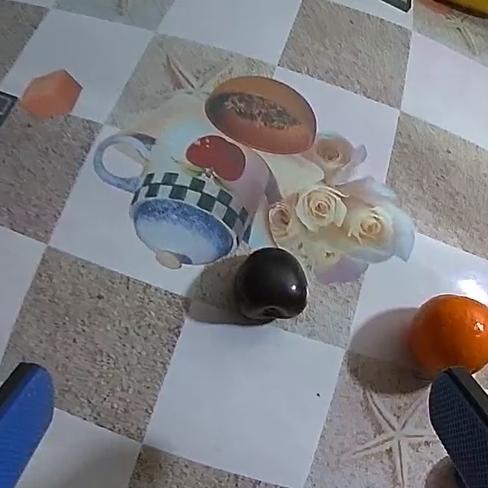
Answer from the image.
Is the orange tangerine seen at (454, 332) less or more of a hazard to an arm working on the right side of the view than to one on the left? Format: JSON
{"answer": "more"}
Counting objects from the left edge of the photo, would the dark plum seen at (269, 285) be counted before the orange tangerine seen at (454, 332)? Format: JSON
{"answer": "yes"}
